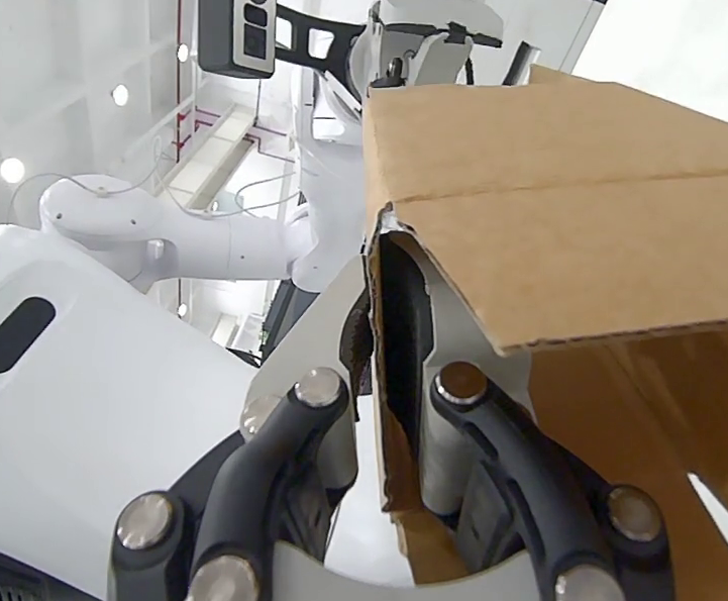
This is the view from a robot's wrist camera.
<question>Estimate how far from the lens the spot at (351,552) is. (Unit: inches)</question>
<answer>About 14.8 inches.</answer>
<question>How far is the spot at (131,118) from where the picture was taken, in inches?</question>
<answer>About 279.0 inches.</answer>
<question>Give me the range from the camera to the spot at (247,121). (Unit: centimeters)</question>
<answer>About 752.8 centimeters.</answer>
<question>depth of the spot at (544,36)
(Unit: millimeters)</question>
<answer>About 848 millimeters.</answer>
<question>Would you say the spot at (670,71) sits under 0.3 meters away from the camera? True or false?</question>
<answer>False.</answer>
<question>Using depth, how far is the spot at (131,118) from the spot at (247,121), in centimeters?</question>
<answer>About 158.0 centimeters.</answer>
